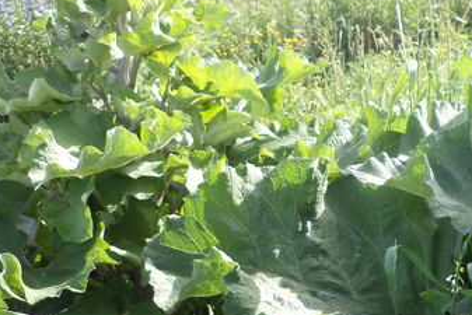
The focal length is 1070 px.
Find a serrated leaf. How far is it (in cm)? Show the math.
Position in the image: (308, 261)
Edge pixels: (165, 230), (440, 294)
Apparent size = sqrt((440 - 165)^2 + (294 - 230)^2) = 282 px
Real size ≈ 30.7 cm
Depth = focal length * real size / apparent size = 1070 * 30.7 / 282 = 116.5 cm
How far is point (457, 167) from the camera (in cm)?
119.0
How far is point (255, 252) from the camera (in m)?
1.15
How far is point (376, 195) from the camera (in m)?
1.20
